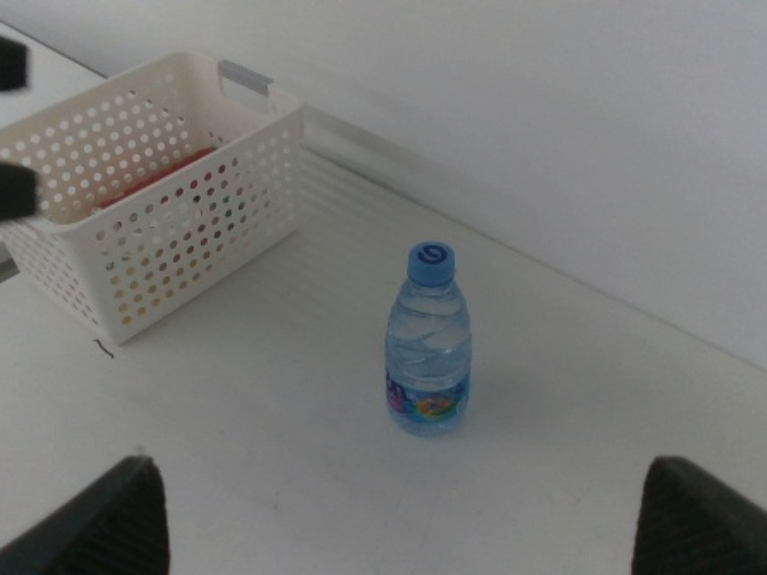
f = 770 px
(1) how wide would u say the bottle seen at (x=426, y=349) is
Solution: 5.9 cm
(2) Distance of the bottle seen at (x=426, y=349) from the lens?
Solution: 52.9 cm
